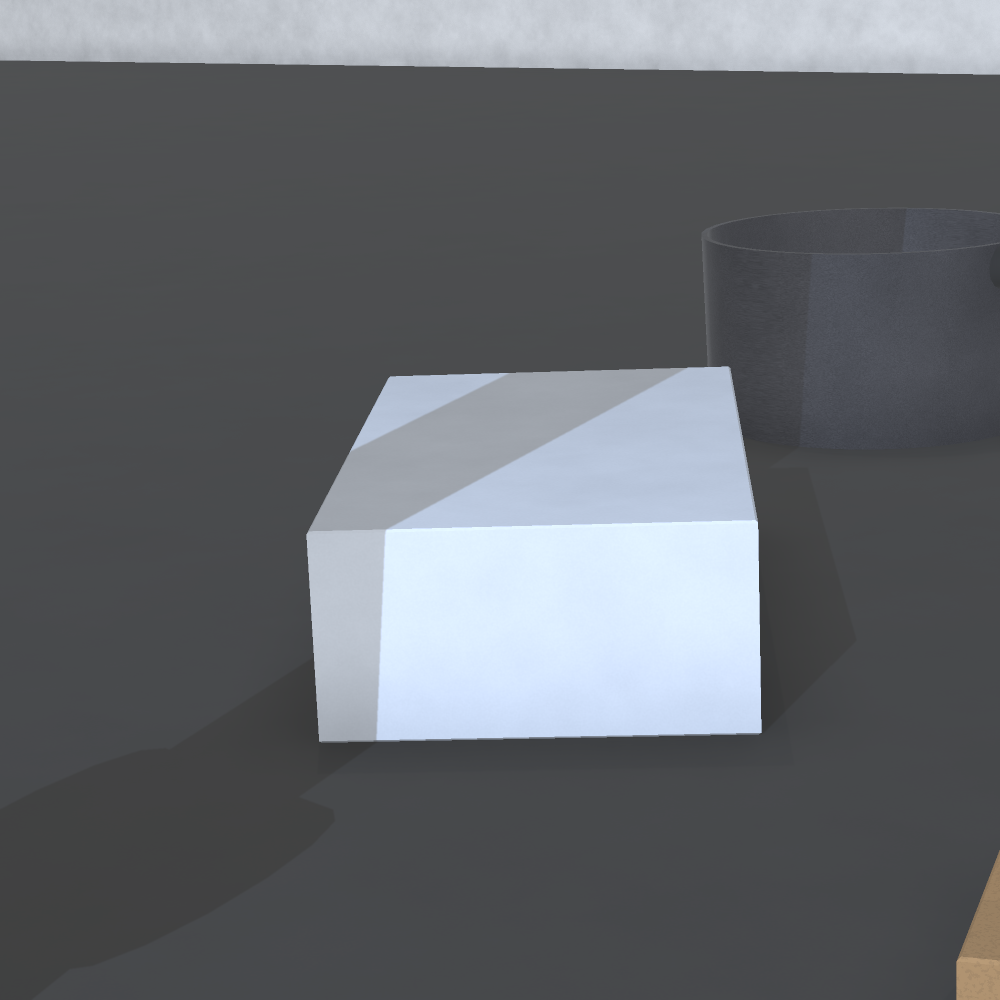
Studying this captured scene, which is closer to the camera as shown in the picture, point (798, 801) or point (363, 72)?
point (798, 801)

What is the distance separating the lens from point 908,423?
3.836 ft

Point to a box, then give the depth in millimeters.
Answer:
(540, 561), 775 millimeters

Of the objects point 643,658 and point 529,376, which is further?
point 529,376

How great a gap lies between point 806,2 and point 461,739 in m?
2.88

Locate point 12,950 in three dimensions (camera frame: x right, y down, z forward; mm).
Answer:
(-129, 119, 645)

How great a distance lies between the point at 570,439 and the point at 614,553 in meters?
0.13

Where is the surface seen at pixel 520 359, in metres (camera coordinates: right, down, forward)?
(0.012, -0.083, 1.439)

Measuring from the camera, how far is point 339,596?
0.78 m

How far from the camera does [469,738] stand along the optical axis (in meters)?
0.79

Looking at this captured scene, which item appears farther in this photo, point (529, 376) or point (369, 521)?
point (529, 376)

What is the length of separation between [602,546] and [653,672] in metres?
0.04

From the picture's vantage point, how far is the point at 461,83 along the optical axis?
3.60 metres

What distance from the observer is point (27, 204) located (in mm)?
2317

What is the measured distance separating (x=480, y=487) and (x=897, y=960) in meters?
0.26

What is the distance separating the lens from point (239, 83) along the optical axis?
3.80 metres

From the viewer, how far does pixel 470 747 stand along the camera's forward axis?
2.575 ft

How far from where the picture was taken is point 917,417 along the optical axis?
116.9 cm
